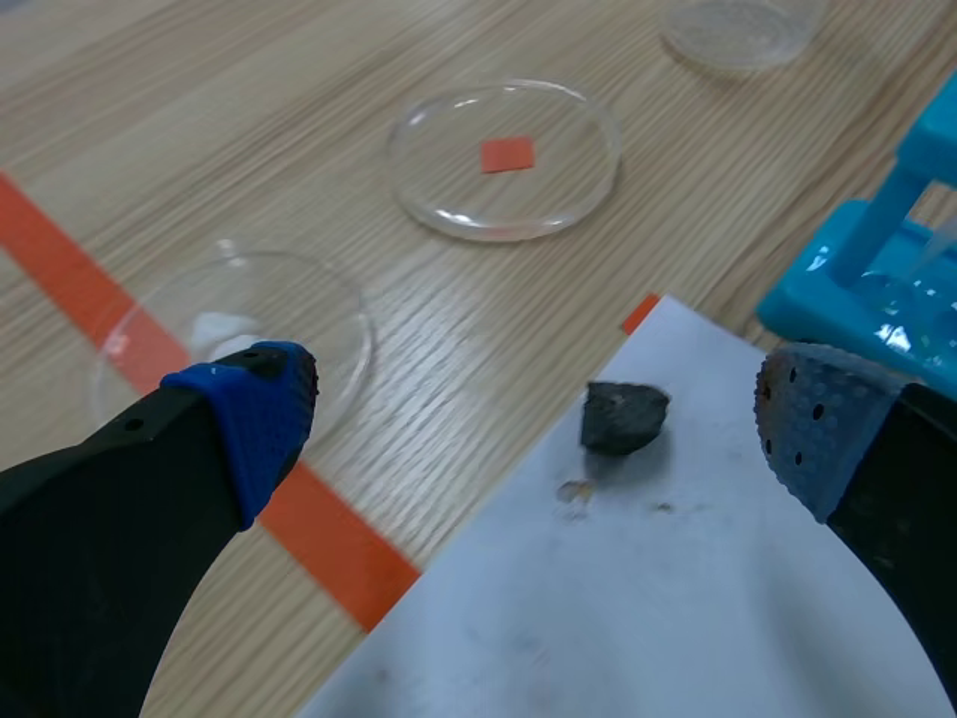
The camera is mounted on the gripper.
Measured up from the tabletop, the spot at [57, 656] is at nine centimetres.
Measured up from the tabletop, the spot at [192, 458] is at eight centimetres.
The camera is sixteen centimetres above the tabletop.
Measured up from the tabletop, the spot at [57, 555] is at nine centimetres.
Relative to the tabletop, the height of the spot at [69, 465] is ten centimetres.
